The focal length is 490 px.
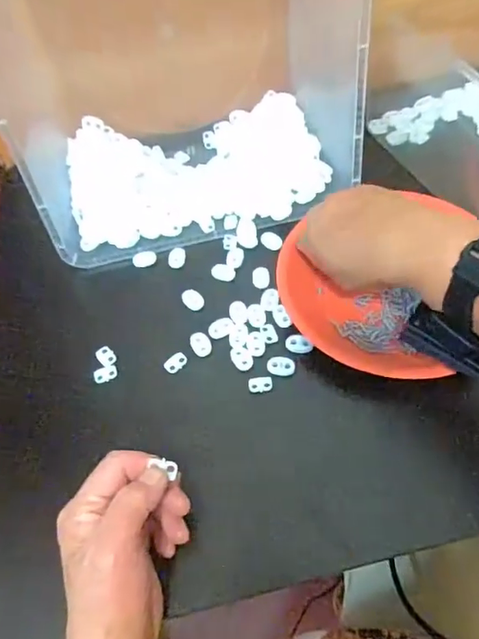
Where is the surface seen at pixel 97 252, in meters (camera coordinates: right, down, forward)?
(-0.139, -0.065, 0.477)

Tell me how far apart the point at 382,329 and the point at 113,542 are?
0.263 m

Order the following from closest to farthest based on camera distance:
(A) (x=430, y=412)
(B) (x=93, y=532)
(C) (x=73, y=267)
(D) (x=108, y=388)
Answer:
(B) (x=93, y=532) → (A) (x=430, y=412) → (D) (x=108, y=388) → (C) (x=73, y=267)

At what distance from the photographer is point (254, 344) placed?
1.370 ft

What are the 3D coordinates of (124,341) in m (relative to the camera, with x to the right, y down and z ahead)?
(-0.101, 0.020, 0.430)

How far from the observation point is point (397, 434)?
0.372m

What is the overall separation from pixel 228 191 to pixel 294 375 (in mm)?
217

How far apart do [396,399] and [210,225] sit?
0.242m

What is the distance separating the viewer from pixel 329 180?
0.504 m

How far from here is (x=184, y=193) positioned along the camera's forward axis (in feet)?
1.673

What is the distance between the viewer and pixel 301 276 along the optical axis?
42.7cm

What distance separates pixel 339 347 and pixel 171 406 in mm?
145

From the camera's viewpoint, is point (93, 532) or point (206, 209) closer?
point (93, 532)

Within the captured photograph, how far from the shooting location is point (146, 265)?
47.5cm

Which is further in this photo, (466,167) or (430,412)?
(466,167)

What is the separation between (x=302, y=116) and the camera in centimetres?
53.4

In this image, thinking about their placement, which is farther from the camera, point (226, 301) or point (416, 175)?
point (416, 175)

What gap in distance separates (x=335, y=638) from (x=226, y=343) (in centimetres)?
24.5

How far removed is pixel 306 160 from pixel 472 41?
277mm

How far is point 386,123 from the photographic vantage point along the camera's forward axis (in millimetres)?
556

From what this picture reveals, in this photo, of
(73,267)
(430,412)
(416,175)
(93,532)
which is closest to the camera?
(93,532)

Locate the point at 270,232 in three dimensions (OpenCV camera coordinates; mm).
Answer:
(31, -85, 480)

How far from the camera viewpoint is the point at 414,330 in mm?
350
